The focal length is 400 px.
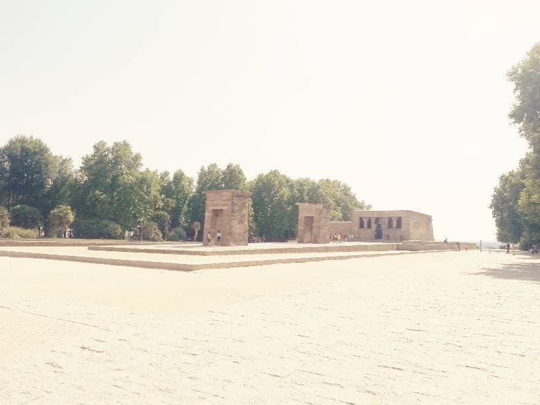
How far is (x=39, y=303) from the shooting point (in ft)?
21.5

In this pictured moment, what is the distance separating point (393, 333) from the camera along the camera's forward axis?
5122 mm

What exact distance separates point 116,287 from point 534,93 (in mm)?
20993

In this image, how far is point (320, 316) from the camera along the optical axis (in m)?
6.10

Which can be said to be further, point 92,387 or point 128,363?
point 128,363

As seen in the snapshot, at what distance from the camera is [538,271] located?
16.0 meters

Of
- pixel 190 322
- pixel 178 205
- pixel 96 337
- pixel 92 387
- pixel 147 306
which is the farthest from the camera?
pixel 178 205

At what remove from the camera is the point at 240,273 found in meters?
11.9

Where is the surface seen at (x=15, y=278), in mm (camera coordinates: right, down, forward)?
(-6217, 1857, 9543)

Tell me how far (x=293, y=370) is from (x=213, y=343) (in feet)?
3.92

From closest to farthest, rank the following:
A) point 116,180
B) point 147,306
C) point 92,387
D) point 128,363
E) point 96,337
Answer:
point 92,387
point 128,363
point 96,337
point 147,306
point 116,180

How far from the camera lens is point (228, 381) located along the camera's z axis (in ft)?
11.0

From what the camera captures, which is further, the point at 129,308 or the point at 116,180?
the point at 116,180

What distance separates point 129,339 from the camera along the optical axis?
4596mm

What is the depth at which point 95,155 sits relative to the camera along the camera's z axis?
43423 millimetres

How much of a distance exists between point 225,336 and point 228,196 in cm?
2077

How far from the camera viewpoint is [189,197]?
52.4m

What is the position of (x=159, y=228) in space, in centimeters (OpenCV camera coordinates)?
(-1399, 324, 4980)

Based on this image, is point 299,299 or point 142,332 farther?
point 299,299

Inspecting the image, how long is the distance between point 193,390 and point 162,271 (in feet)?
29.1

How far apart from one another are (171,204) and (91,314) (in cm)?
4397

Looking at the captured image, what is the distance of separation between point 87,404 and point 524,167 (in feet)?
87.1

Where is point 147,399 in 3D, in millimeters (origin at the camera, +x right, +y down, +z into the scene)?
(-936, 1507, 2988)
